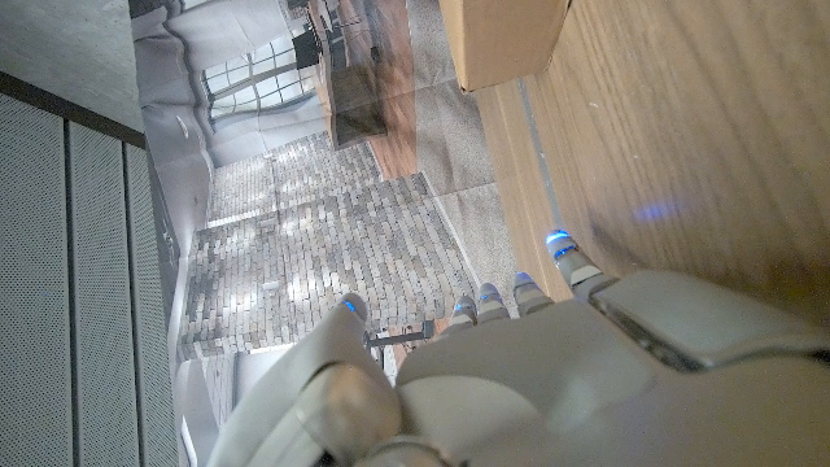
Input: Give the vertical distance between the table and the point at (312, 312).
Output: approximately 425 mm
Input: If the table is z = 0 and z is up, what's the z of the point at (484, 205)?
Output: approximately 26 mm
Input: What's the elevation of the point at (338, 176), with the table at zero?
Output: approximately 311 mm
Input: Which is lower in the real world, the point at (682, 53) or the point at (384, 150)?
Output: the point at (682, 53)
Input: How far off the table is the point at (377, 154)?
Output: approximately 215 mm
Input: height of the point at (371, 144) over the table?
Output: approximately 225 mm
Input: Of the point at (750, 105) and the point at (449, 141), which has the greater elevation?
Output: the point at (449, 141)
